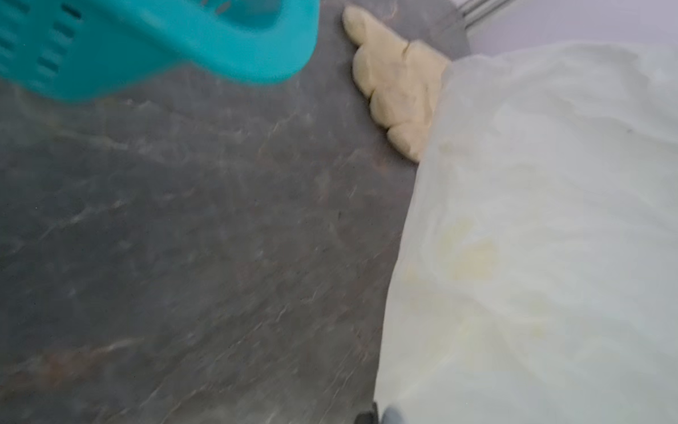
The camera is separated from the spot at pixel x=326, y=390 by 22.1 centimetres.
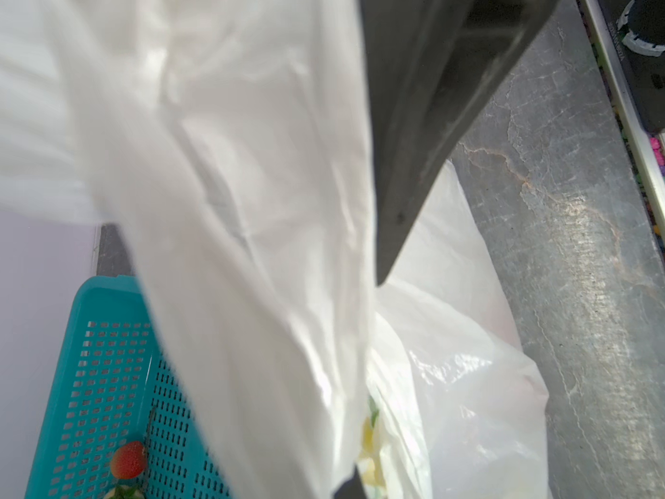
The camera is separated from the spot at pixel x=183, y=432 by 40.5 centimetres.
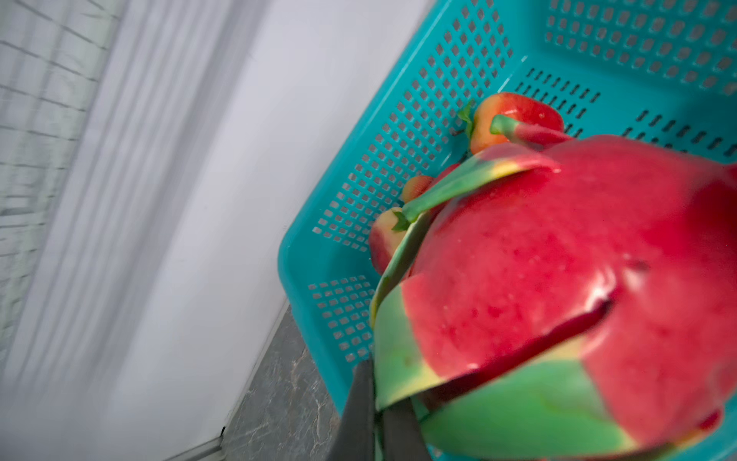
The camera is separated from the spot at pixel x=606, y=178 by 6.6 centimetres.
